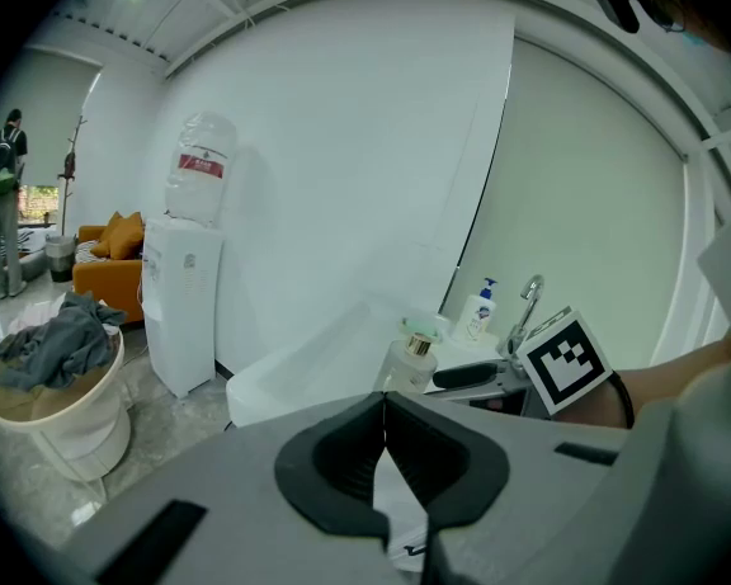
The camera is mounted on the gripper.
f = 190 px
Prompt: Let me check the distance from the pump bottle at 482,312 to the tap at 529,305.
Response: ~16.1cm.

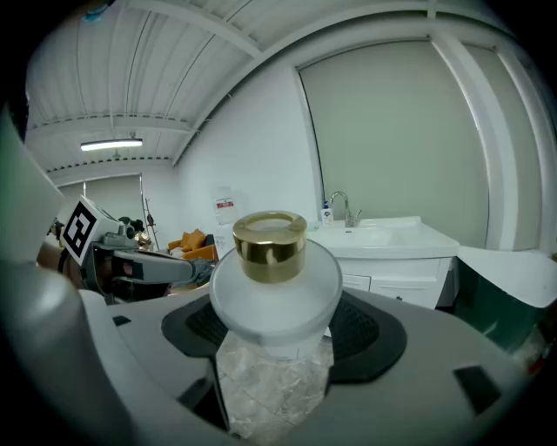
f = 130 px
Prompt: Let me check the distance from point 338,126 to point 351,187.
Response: ~57.8cm.

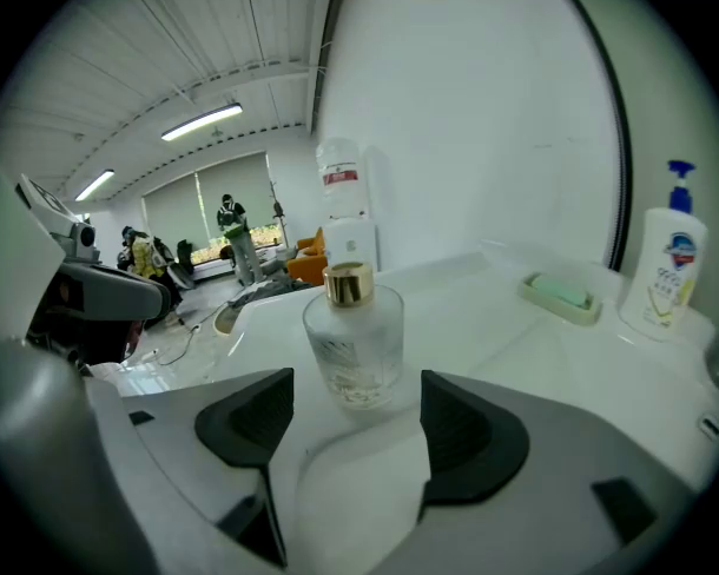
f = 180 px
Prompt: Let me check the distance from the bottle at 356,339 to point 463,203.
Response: ~50.0cm.

